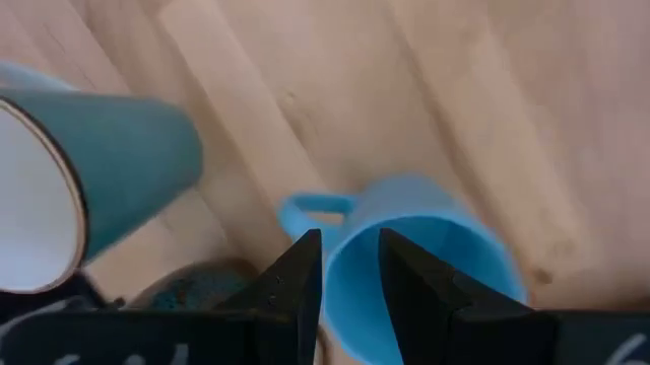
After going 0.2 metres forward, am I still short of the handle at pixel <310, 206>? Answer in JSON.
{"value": false}
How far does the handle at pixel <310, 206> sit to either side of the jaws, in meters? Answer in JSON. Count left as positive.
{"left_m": 0.020}
